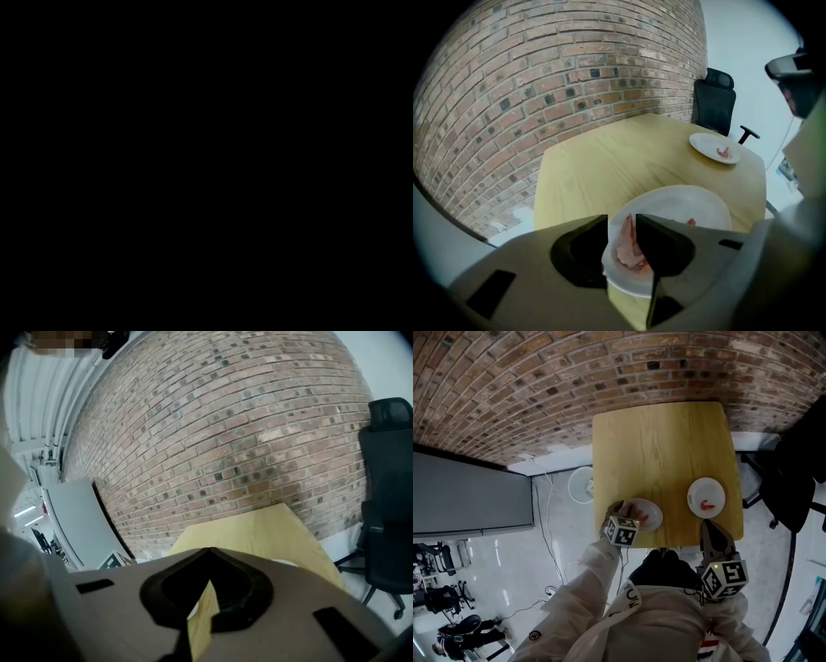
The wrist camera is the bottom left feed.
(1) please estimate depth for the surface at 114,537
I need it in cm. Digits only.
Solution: 102.9
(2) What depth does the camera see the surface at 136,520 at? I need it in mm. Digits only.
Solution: 911
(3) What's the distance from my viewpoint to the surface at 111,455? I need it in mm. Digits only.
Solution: 753
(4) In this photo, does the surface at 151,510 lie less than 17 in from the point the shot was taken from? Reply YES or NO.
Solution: NO.
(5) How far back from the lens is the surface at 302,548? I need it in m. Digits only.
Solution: 0.237
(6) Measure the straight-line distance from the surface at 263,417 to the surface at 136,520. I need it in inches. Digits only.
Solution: 48.0
